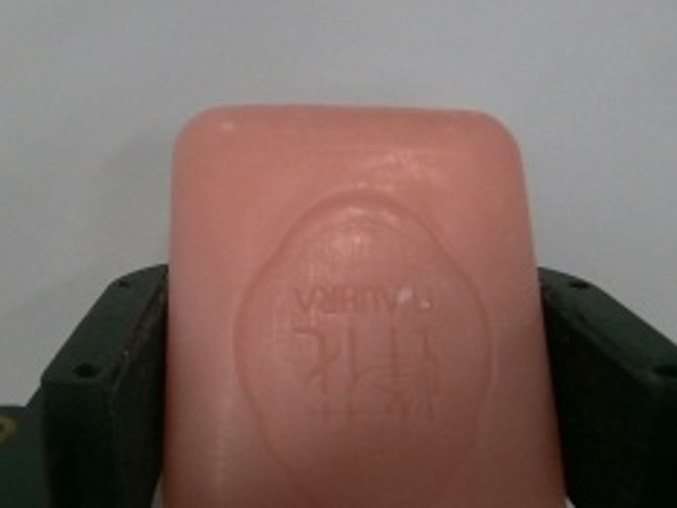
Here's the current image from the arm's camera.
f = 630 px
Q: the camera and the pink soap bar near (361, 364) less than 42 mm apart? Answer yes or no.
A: No.
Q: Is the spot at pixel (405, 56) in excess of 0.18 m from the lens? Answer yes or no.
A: No.
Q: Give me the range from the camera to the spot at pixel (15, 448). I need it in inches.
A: 2.3 in.
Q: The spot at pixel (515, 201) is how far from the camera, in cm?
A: 9.0 cm.
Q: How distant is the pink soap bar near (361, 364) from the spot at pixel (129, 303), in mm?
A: 31 mm.
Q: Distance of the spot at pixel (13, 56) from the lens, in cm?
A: 11.9 cm.
